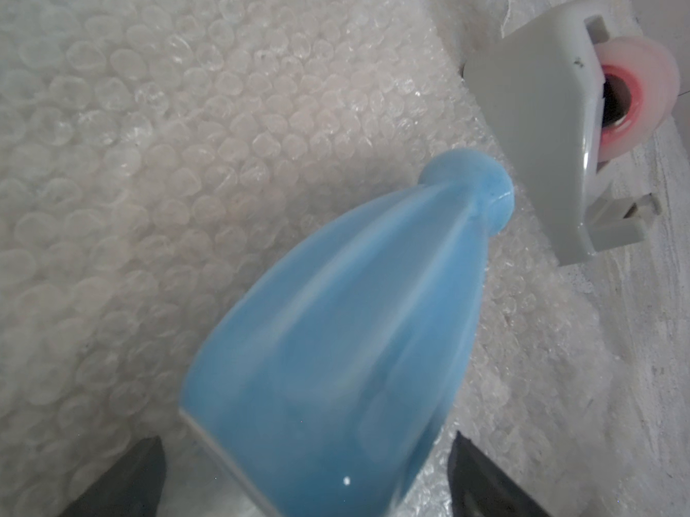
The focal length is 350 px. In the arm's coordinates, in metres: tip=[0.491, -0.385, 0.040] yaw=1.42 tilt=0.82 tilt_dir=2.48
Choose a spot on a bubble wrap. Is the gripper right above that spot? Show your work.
Bubble wrap: at (95, 141)
Spot straight below the gripper: (286, 424)
Gap right in the image ≈ -0.060 m
Gap up in the image ≈ 0.076 m
Image right, in the arm's axes = (cos(yaw), sin(yaw)) = (cos(1.42), sin(1.42)) = (0.150, 0.989)
Image up, in the arm's axes = (-sin(yaw), cos(yaw)) = (-0.989, 0.150)
Move = gap right · image right + gap up · image up = -0.060 · (0.150, 0.989) + 0.076 · (-0.989, 0.150) = (-0.084, -0.048) m
Goal = tip + move = (0.491, -0.385) + (-0.084, -0.048) = (0.407, -0.433) m
Length of the move = √((-0.084)² + (-0.048)²) = 0.097 m
Lined up (within 0.02 m)? 0.097 ≥ 0.02, so no
